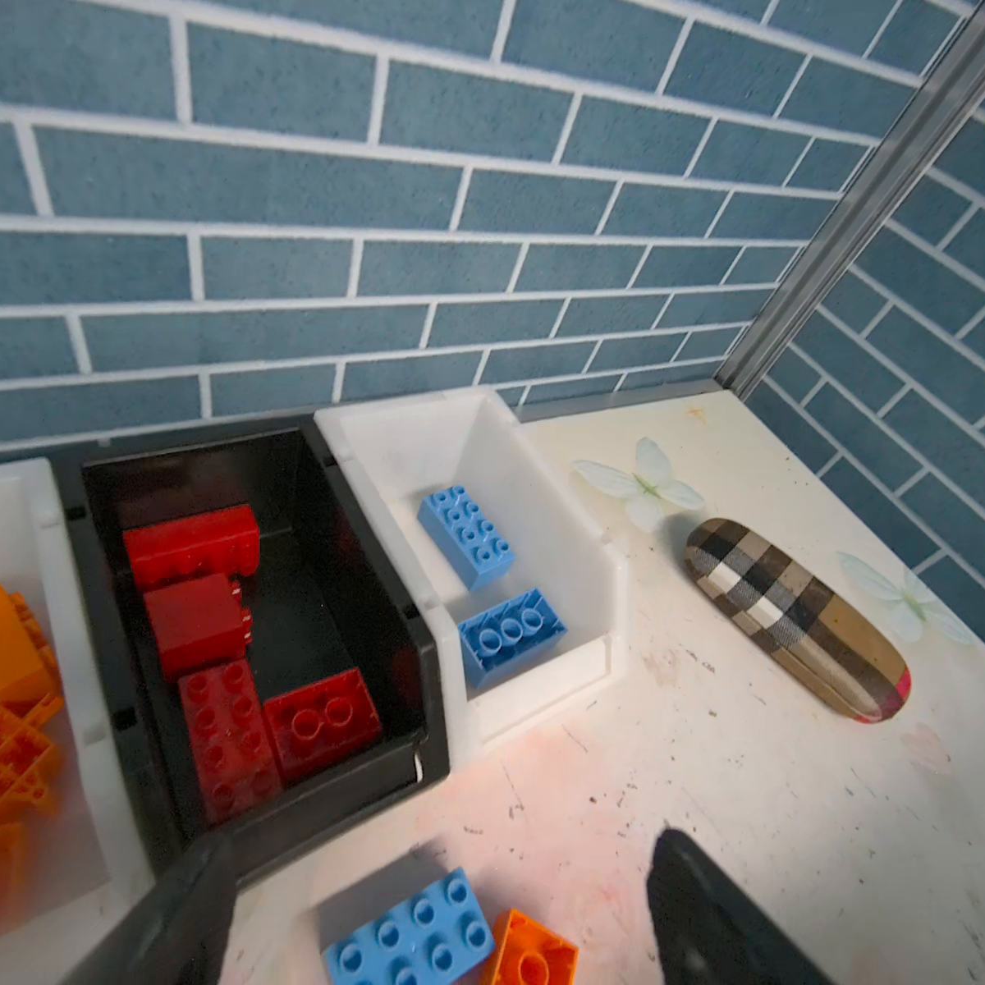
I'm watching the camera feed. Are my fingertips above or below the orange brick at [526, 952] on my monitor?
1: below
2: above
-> 2
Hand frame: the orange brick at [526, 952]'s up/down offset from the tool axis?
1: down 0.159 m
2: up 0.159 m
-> 1
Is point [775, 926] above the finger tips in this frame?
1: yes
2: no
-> 2
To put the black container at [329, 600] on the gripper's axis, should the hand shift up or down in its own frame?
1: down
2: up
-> 1
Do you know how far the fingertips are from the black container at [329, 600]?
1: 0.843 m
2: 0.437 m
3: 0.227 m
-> 3
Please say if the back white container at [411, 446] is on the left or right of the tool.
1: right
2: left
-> 2
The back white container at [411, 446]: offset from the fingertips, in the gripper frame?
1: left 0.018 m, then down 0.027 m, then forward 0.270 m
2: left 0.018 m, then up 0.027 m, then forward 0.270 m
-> 1
